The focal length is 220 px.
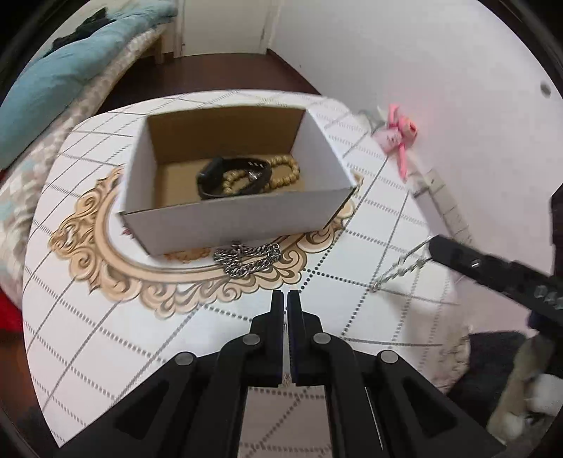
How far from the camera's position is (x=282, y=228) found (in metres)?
0.188

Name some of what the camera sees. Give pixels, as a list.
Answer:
- beaded bracelet (281, 173)
- thin chain (401, 267)
- counter (88, 317)

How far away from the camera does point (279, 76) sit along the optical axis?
4.368 ft

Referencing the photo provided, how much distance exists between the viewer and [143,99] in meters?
0.906

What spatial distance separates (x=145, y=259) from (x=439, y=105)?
91.3 centimetres

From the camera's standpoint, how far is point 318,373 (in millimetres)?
65

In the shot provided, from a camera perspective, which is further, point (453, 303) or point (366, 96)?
point (366, 96)

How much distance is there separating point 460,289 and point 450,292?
59.7 centimetres

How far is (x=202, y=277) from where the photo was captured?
0.561ft

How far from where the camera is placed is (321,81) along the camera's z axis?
1.082 meters

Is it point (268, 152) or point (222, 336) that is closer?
point (222, 336)

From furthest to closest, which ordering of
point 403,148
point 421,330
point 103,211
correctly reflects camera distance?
point 403,148, point 421,330, point 103,211

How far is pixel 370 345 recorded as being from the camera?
6.92 inches

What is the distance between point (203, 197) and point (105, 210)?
11.8 cm

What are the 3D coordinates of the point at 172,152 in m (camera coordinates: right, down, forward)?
(-0.121, -0.095, 0.200)

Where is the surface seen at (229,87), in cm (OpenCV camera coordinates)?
(-34.1, -96.4, 109.9)

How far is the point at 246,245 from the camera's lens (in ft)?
0.631

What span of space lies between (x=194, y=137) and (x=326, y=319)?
22.1cm
